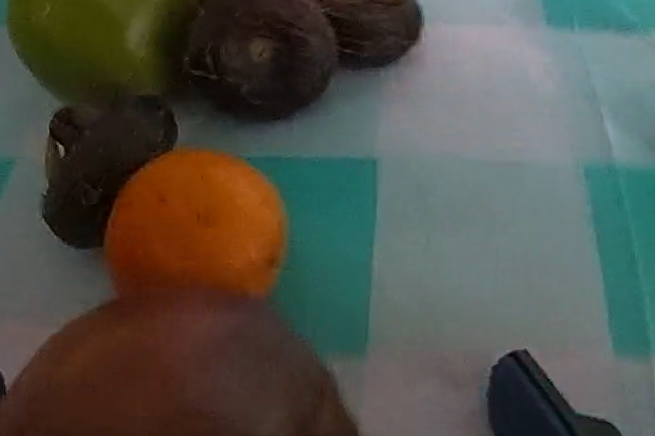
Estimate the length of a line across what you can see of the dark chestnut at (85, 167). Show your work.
True span ≈ 3.8 cm
Edge pixels: (45, 222), (138, 97)
Apparent span = sqrt((138 - 45)^2 + (222 - 97)^2) = 156 px
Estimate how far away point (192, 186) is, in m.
0.113
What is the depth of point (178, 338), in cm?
7.7
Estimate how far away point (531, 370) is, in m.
0.096
